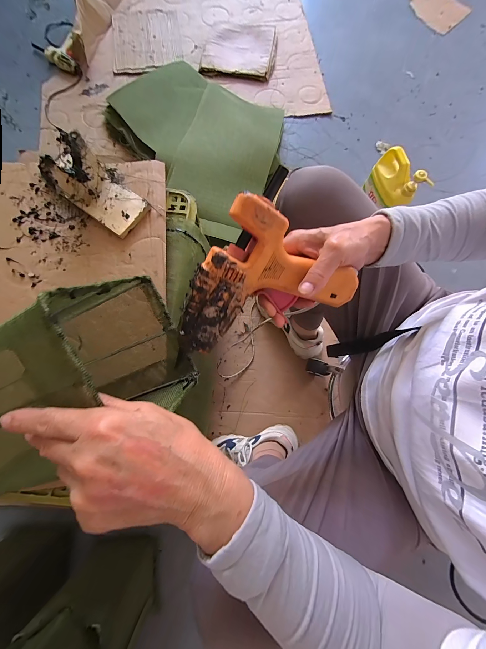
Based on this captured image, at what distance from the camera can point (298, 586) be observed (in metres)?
0.179

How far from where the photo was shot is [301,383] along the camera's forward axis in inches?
28.69

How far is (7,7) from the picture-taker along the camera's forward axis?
1.021 metres

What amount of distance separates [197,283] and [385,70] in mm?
1365

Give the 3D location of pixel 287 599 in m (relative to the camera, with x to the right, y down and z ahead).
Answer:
(0.031, 0.192, 0.175)

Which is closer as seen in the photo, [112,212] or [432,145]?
[112,212]

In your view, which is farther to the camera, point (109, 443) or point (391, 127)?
point (391, 127)

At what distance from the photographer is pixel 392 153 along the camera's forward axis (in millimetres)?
660

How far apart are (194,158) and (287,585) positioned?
0.922m

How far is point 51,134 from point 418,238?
4.043 feet

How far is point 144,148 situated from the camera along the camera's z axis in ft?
2.678

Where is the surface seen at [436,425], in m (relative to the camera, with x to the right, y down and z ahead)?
(0.176, 0.092, 0.228)

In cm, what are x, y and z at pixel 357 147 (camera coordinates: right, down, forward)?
(41.8, -64.7, 91.8)

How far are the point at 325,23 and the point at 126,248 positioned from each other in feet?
4.437

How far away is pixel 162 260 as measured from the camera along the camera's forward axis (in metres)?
0.447

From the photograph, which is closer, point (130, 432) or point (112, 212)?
point (130, 432)

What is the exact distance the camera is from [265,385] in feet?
2.380

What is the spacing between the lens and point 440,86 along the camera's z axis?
3.220 feet

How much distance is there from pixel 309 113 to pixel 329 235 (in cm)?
101.2

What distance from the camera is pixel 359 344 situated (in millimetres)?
405

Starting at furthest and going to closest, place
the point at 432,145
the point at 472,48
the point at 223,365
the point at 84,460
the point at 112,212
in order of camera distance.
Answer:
the point at 472,48
the point at 432,145
the point at 223,365
the point at 112,212
the point at 84,460

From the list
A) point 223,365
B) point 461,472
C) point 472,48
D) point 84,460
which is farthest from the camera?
point 472,48

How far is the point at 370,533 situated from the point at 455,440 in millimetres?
169
